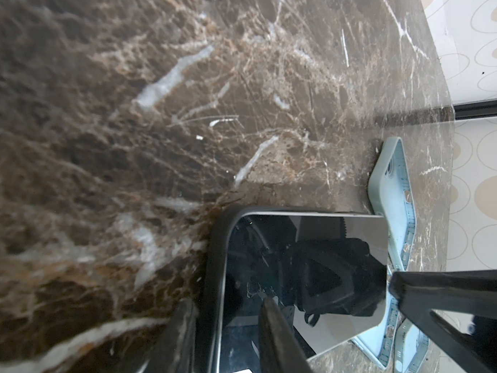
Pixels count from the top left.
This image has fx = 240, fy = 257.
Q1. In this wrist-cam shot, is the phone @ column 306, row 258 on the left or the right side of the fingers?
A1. Right!

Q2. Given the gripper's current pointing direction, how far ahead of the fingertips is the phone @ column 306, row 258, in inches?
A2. That'd be 1.3 in.

